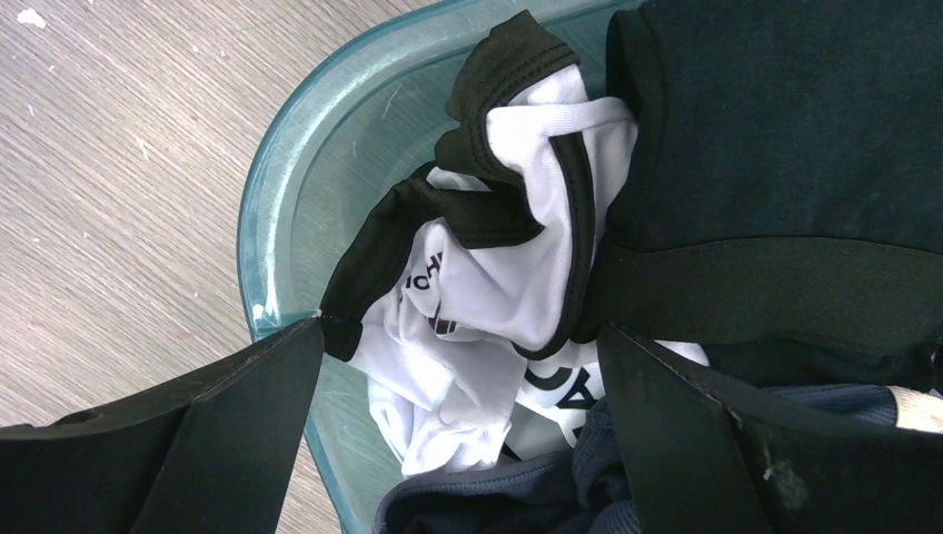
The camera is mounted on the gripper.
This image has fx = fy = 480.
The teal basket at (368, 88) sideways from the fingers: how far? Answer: left 23 mm
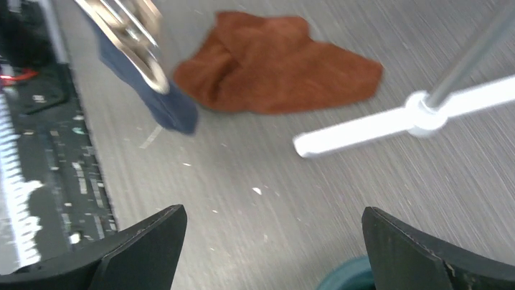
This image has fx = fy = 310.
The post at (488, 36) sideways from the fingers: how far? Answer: right 197 mm
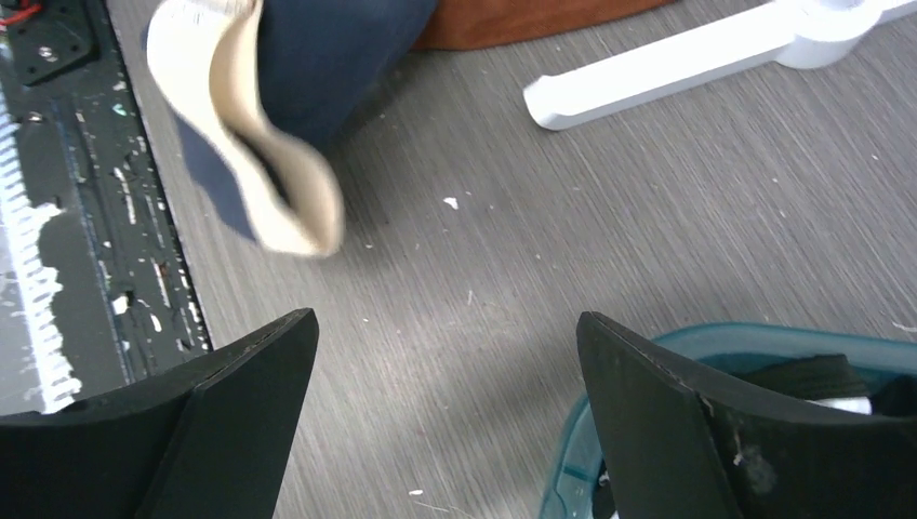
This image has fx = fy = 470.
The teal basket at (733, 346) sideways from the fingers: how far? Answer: right 123 mm
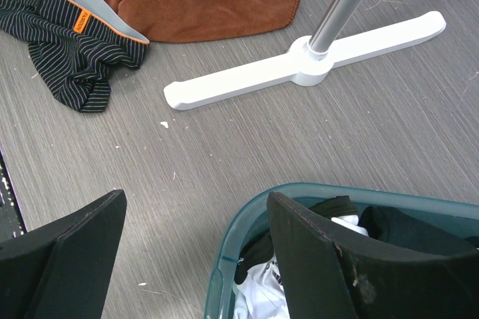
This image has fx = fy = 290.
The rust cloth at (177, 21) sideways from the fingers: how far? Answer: left 24 mm
